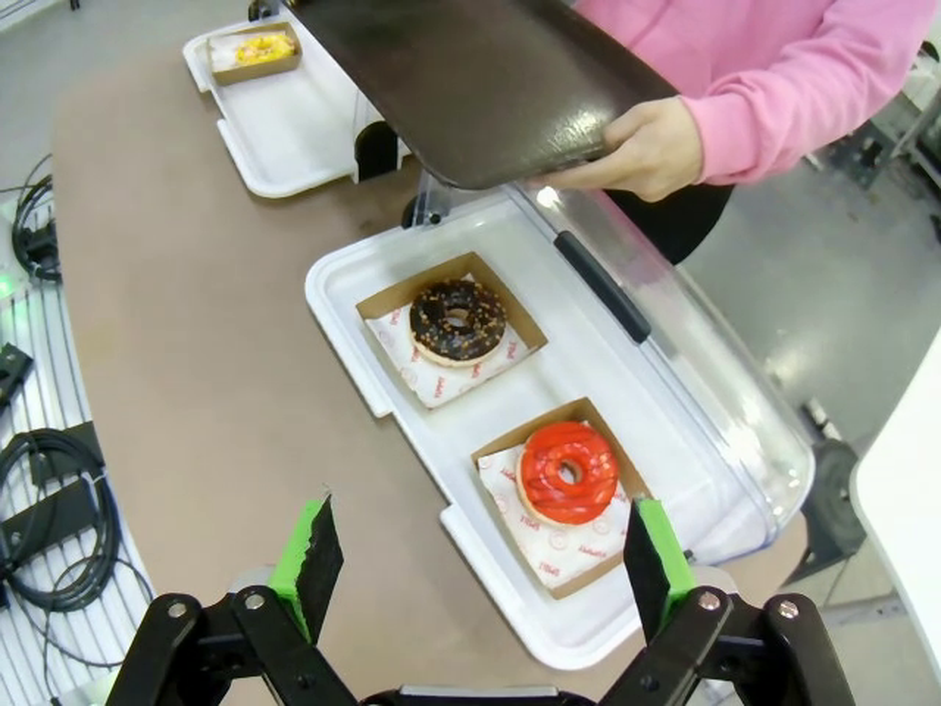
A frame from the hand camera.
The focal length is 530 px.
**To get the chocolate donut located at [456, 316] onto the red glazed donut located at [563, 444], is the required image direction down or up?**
Down

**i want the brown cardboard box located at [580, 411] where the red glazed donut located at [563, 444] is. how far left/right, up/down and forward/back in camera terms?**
0.020 m to the left, 0.027 m down, 0.030 m back

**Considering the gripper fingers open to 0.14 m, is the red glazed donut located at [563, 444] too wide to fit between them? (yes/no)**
No

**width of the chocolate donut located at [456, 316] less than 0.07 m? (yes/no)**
No

